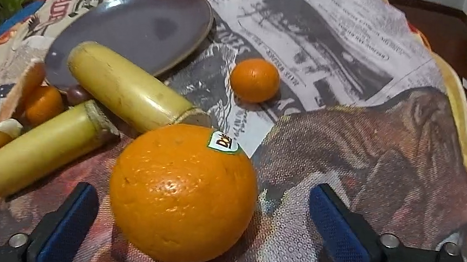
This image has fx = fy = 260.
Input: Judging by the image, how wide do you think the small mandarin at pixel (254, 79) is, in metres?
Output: 0.034 metres.
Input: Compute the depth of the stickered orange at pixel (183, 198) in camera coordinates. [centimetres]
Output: 8.7 centimetres.
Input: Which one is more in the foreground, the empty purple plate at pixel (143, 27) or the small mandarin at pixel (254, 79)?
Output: The small mandarin.
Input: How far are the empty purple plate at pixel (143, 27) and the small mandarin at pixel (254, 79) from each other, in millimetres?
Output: 170 millimetres.
